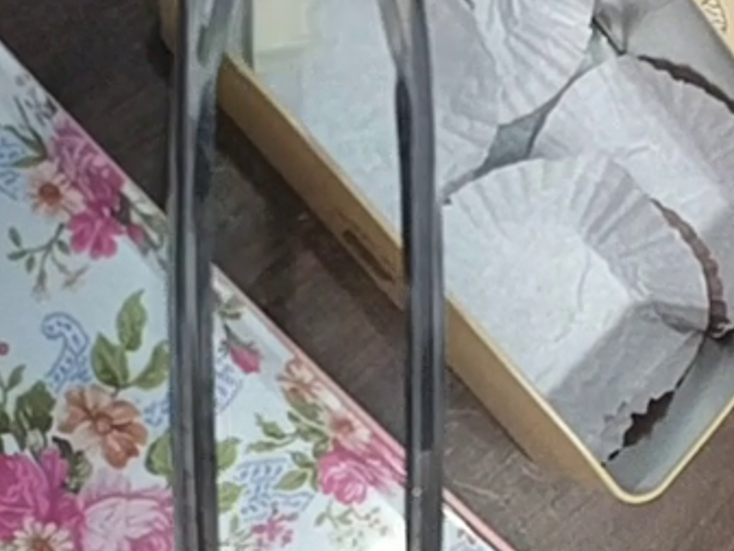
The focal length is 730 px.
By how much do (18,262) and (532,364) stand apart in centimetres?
15.1

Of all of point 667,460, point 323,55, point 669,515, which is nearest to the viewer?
point 667,460

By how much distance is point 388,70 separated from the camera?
0.21 m

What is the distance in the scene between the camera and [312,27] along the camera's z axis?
203mm

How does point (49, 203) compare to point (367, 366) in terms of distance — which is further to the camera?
point (367, 366)

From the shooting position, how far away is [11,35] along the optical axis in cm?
19.1

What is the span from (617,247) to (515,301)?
36 millimetres

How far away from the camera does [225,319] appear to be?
0.616 ft

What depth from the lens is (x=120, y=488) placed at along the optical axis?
187mm

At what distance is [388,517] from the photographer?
8.05 inches

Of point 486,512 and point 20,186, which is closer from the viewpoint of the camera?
point 20,186

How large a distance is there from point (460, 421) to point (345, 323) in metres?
0.05

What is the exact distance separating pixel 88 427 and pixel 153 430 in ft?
0.06

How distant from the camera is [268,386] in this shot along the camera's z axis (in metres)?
0.20

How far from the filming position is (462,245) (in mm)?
210

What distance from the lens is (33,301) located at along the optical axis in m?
0.18

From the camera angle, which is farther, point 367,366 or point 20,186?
point 367,366

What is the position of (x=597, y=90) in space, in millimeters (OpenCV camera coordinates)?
(75, -58, 224)

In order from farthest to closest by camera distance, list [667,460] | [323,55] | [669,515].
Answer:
[669,515], [323,55], [667,460]

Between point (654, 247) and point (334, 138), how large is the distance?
0.326 feet

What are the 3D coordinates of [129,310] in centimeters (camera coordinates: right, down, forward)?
(-6.4, 1.0, 19.0)

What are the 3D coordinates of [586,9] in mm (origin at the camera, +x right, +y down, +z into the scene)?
(72, -84, 218)

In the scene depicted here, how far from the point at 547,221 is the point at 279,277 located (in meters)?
0.08
